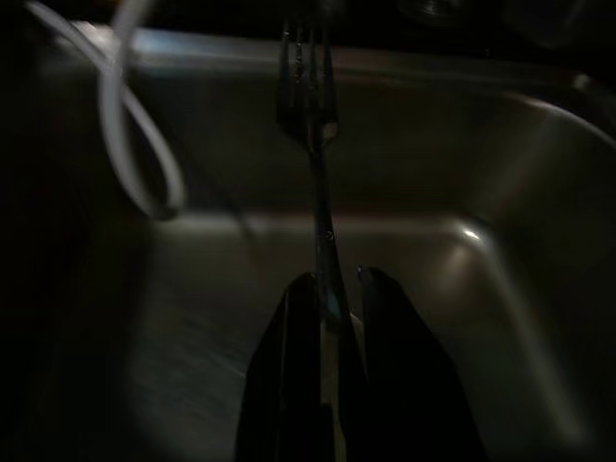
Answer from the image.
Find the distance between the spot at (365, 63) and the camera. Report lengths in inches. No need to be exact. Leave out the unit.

11

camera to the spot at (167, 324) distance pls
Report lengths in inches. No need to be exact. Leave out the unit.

14

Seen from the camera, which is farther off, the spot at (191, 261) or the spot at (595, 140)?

spot at (191, 261)

